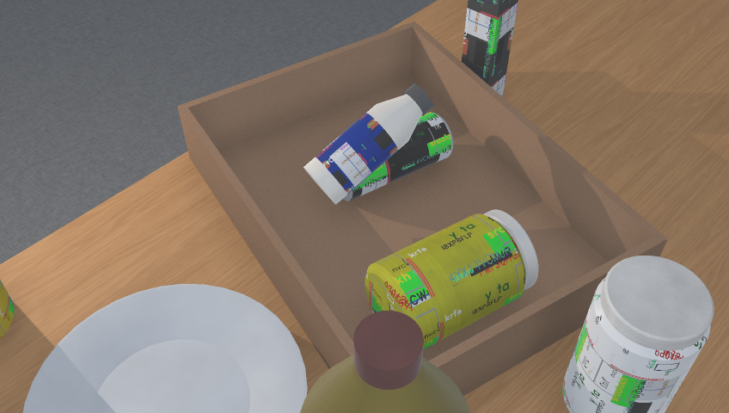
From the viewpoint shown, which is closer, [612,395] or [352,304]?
[612,395]

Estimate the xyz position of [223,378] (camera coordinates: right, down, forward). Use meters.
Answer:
(-0.122, 0.149, 0.658)

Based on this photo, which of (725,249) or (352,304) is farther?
(725,249)

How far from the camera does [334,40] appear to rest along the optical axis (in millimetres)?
2044

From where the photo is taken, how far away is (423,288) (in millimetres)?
624

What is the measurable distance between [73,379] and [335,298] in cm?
23.9

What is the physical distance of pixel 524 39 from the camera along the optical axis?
1.008 metres

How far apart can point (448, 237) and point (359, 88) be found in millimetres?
317

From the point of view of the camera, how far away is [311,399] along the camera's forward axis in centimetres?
37.9

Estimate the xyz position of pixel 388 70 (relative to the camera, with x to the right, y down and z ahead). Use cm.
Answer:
(2.9, -16.4, 92.3)

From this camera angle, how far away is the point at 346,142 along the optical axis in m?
0.722

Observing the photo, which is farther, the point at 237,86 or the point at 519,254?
the point at 237,86

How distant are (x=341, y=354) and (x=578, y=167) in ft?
0.985

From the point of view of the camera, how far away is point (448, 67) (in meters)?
0.863

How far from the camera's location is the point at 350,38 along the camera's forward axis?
2.049m

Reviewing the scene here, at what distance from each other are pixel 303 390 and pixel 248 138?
342mm

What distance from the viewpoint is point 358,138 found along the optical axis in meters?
0.720
